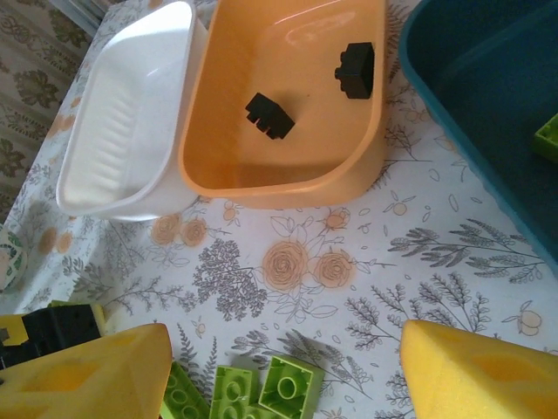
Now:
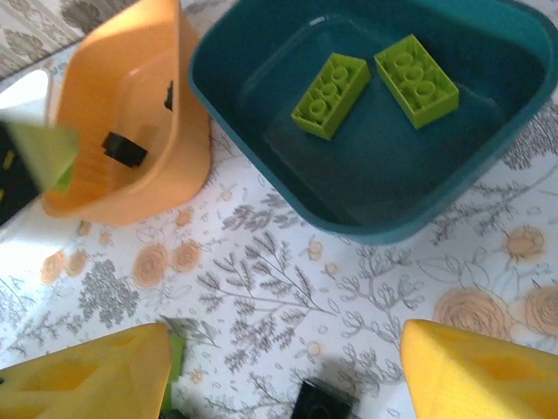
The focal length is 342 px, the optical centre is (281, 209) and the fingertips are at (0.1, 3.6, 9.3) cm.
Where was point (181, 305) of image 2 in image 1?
[322, 328]
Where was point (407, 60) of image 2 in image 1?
out of view
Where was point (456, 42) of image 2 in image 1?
out of view
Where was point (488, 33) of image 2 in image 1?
out of view
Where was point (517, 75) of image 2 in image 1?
out of view
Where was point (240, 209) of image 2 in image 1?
[417, 232]
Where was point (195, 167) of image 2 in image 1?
[372, 168]
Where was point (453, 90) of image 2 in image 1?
out of view
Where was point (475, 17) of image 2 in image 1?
out of view
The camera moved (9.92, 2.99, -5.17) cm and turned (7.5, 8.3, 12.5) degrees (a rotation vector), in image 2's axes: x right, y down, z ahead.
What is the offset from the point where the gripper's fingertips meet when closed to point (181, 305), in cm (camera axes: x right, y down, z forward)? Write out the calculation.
Match in image 1: (322, 328)
Lens distortion: small
Without the rotation = (322, 328) rotated by (-7.5, -8.3, -12.5) degrees = (304, 372)
Disparity in x = 304 - 181 = 123 px
Pixels from centre = 304 - 281 = 23 px
Depth = (focal length · move right - pixels from centre · move ahead) / disparity = (342 · 9.92 - 23 · (-5.17)) / 123 = (3392.64 - (-118.91)) / 123 = 3511.55 / 123 = 28.5 cm
Right of the camera = (x - centre x) · depth / focal length = (181 - 281) · 28.5 / 342 = -8.3 cm
Down from the camera = (y - centre y) · depth / focal length = (305 - 209) · 28.5 / 342 = 8.0 cm
From the fingertips = (right, down, depth) - fingertips = (-8.3, 8.0, 28.5) - (0.1, 3.6, 9.3) = (-8.4, 4.4, 19.2) cm
Is that point where the fingertips would close? no
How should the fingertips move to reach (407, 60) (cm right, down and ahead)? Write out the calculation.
Match in image 1: out of view, so can't triangulate
Estimated depth ≈ 24.9 cm
Right of the camera = (x - centre x) · depth / focal length = (407 - 281) · 24.9 / 342 = 9.2 cm
Down from the camera = (y - centre y) · depth / focal length = (60 - 209) · 24.9 / 342 = -10.8 cm
From the fingertips = (right, down, depth) - fingertips = (9.2, -10.8, 24.9) - (0.1, 3.6, 9.3) = (9.1, -14.4, 15.6) cm
Is that point where the fingertips would close? no
